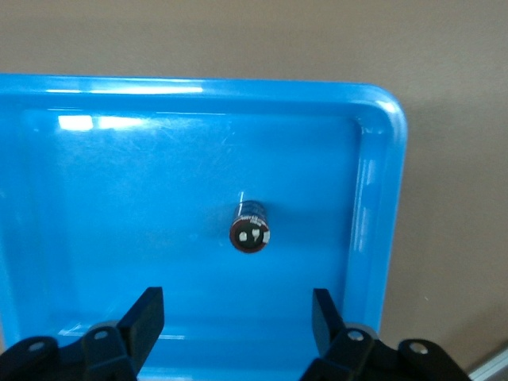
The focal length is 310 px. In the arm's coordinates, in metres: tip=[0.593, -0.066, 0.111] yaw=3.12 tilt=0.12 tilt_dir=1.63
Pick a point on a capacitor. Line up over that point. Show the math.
Capacitor: pixel (249, 232)
Going straight down, the gripper lands at: (241, 256)
Error right in the picture ≈ 0.007 m
Error up in the picture ≈ 0.020 m
Picture right, in the arm's axes = (cos(yaw), sin(yaw)) = (cos(3.12), sin(3.12)) = (-1.000, 0.022)
Picture up, in the arm's axes = (-sin(yaw), cos(yaw)) = (-0.022, -1.000)
Move = error right × picture right + error up × picture up = 0.007 × (-1.000, 0.022) + 0.020 × (-0.022, -1.000) = (-0.007, -0.020) m
New position = tip + move = (0.593, -0.066) + (-0.007, -0.020) = (0.586, -0.086) m
Length of the move = √((-0.007)² + (-0.020)²) = 0.021 m
Lined up already (within 0.02 m)? 0.021 ≥ 0.02, so no
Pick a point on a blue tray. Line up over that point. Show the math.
Blue tray: pixel (128, 172)
Going straight down, the gripper lands at: (241, 256)
Error right in the picture ≈ -0.097 m
Error up in the picture ≈ 0.060 m
Picture right, in the arm's axes = (cos(yaw), sin(yaw)) = (cos(3.12), sin(3.12)) = (-1.000, 0.022)
Picture up, in the arm's axes = (-sin(yaw), cos(yaw)) = (-0.022, -1.000)
Move = error right × picture right + error up × picture up = -0.097 × (-1.000, 0.022) + 0.060 × (-0.022, -1.000) = (0.096, -0.062) m
New position = tip + move = (0.593, -0.066) + (0.096, -0.062) = (0.689, -0.128) m
Length of the move = √(0.096² + (-0.062)²) = 0.114 m
Lined up already (within 0.02 m)? 0.114 ≥ 0.02, so no
